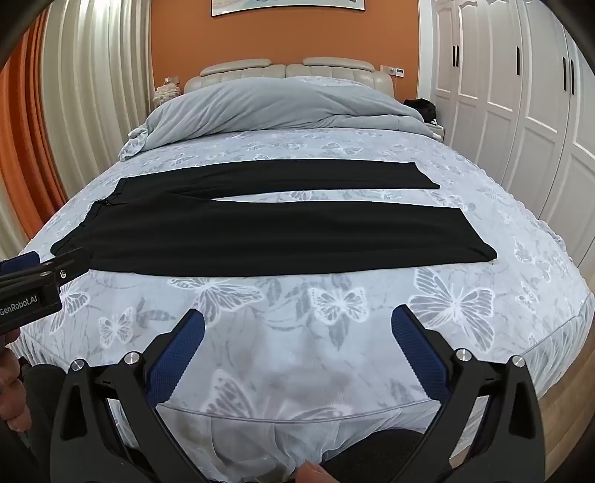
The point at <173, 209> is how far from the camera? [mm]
427mm

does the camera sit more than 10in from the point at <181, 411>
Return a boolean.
false

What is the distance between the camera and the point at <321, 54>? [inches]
59.7in

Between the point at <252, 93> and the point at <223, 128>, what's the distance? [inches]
8.6in

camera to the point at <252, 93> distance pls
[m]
0.868m

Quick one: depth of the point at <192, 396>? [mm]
168mm

